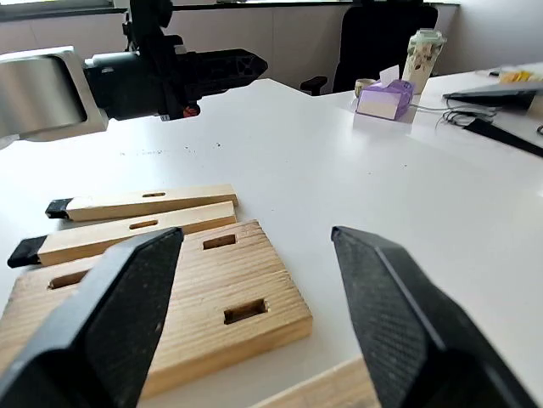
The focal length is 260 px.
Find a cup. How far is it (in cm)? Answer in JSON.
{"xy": [427, 42], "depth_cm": 68.7}
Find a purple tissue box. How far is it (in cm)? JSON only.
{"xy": [379, 101], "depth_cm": 60.7}
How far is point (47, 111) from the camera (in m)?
0.171
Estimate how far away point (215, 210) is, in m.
0.316
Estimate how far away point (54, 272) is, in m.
0.238
